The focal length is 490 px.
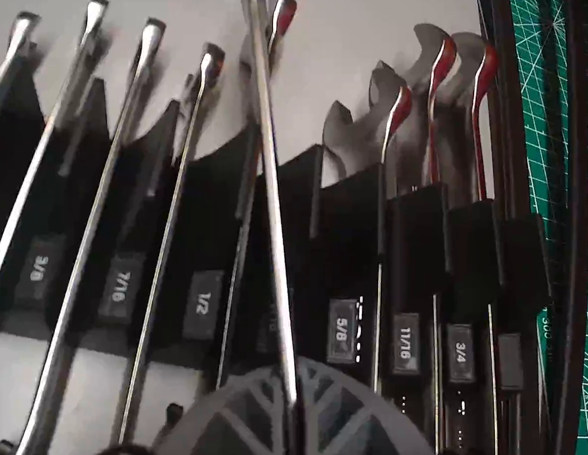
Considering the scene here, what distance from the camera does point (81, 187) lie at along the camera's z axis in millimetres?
123

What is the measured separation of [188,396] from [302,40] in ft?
0.473

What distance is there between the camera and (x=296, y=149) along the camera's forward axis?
0.558ft

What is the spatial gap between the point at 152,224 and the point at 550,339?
149 millimetres

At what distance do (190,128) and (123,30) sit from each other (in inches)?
2.07

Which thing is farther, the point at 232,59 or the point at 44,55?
the point at 232,59

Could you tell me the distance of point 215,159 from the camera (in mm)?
136

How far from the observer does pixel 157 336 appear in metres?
0.119

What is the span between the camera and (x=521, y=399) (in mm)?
154

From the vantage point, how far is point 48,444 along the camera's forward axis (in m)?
0.107

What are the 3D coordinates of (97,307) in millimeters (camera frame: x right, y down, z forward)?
(-48, 19, 115)

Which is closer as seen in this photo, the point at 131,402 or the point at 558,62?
the point at 131,402

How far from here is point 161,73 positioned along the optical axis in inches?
6.44

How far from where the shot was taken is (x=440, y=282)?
133 millimetres

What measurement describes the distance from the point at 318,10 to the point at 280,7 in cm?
3.8

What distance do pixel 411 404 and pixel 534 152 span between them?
149 mm

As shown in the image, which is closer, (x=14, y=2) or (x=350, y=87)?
(x=14, y=2)

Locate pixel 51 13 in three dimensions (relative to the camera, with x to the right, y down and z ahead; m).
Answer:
(-0.084, -0.074, 0.158)

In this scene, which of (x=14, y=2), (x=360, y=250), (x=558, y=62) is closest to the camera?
(x=360, y=250)

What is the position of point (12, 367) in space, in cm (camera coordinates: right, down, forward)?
(-6.9, 3.4, 11.1)

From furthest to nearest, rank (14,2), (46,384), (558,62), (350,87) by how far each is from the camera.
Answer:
(558,62)
(350,87)
(14,2)
(46,384)

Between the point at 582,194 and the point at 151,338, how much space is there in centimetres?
17.8

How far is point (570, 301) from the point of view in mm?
170
